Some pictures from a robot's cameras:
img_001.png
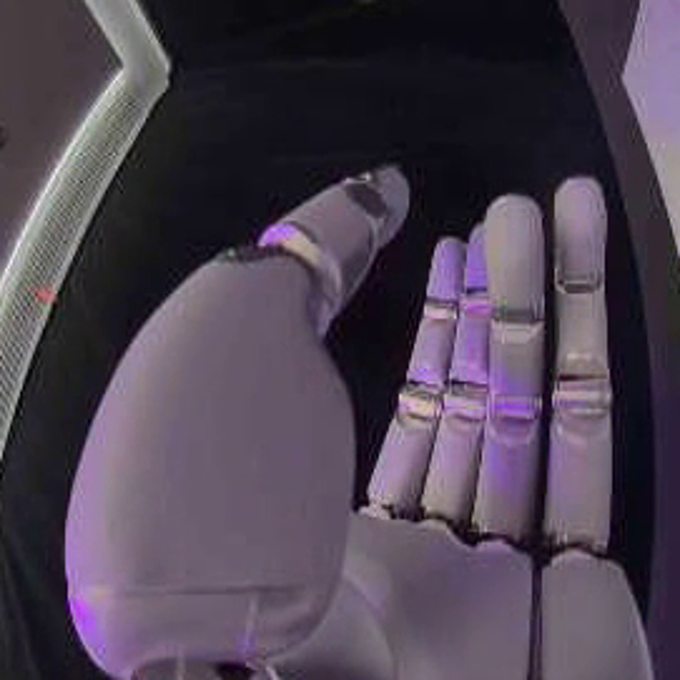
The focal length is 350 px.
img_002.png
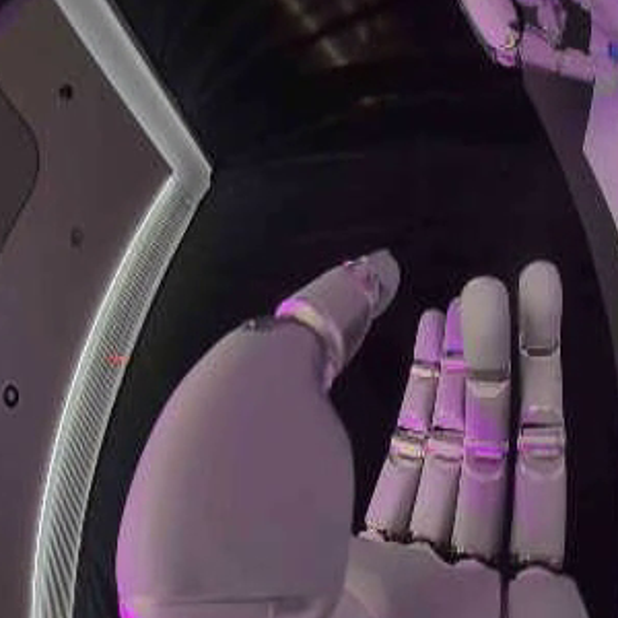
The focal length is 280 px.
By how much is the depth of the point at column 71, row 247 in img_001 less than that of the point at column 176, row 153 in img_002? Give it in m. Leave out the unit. 0.437
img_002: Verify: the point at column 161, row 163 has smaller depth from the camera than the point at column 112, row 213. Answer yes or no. no
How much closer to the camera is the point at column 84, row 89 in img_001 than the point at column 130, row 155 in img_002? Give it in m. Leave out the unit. 0.272
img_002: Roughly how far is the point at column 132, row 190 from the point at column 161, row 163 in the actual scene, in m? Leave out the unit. 0.209
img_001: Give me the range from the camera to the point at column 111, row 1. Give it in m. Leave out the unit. 0.977
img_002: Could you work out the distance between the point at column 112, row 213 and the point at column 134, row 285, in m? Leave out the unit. 0.343
